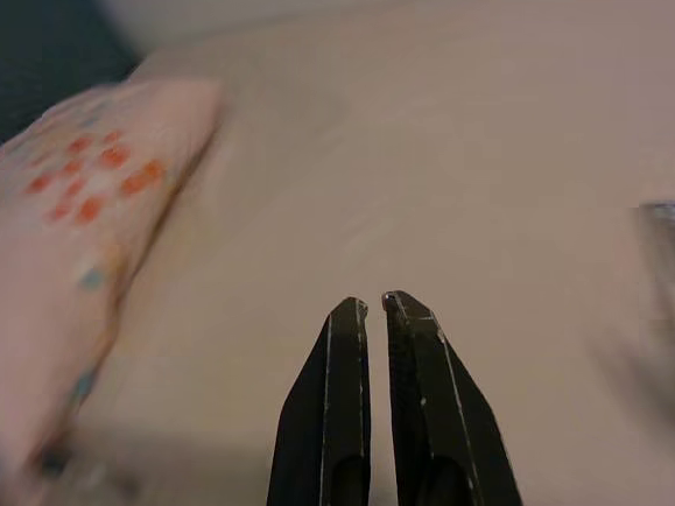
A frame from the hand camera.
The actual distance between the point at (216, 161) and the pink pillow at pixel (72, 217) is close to 24 cm.
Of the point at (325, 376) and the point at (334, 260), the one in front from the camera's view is the point at (325, 376).
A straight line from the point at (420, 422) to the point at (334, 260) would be 48 cm long.
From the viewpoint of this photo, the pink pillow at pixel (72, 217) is 59 cm away.
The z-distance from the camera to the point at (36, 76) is 85 cm.
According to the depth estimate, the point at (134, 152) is 67 cm from the camera.
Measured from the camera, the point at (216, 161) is 76 cm away.
